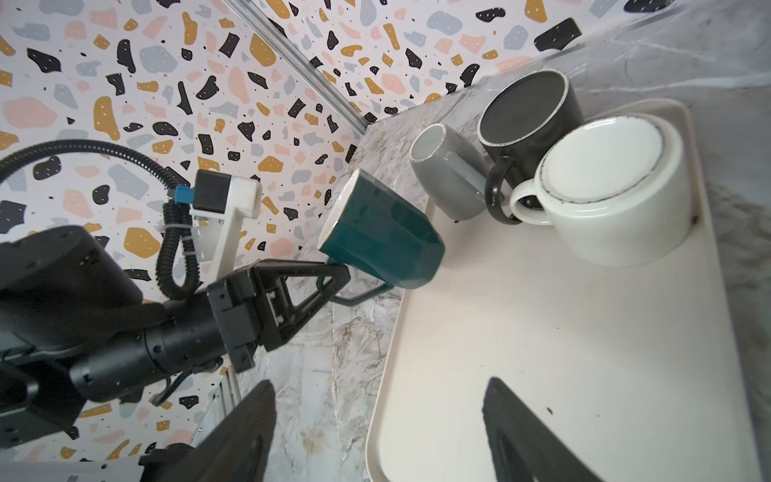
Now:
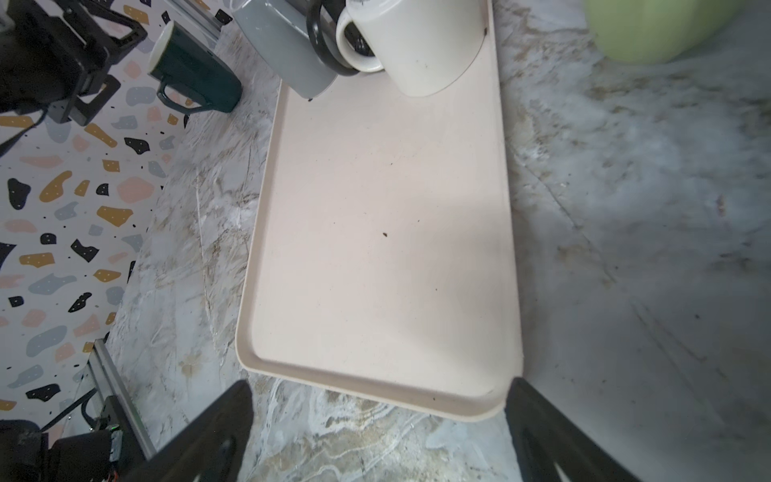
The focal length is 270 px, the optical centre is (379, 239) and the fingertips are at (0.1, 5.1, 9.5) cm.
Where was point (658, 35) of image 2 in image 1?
out of view
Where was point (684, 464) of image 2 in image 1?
out of view
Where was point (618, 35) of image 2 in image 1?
out of view
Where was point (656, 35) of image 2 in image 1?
out of view
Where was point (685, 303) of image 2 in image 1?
out of view
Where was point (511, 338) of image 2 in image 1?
out of view
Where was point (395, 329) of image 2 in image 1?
out of view
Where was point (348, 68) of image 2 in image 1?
[511, 218]
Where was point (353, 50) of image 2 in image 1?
[522, 206]
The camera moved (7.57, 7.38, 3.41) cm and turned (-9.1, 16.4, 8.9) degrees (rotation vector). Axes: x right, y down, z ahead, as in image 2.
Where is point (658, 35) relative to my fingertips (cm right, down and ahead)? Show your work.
In image 1: out of view, so can't triangulate
Depth by eye ~ 13.1 cm
Right of the camera ~ 13.6 cm
Down from the camera ~ -9.2 cm
From the fingertips = (right, down, depth) - fingertips = (13.6, -9.2, 13.1) - (0.1, 5.1, 9.5) = (13.5, -14.3, 3.6) cm
Between the fingers? no
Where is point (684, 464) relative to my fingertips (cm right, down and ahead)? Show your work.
In image 1: out of view, so can't triangulate
Depth by eye ~ 11.2 cm
Right of the camera ~ 12.6 cm
Down from the camera ~ 8.7 cm
From the fingertips = (right, down, depth) - fingertips = (12.6, 8.7, 11.2) - (0.1, 5.1, 9.5) = (12.5, 3.6, 1.7) cm
Between the fingers? no
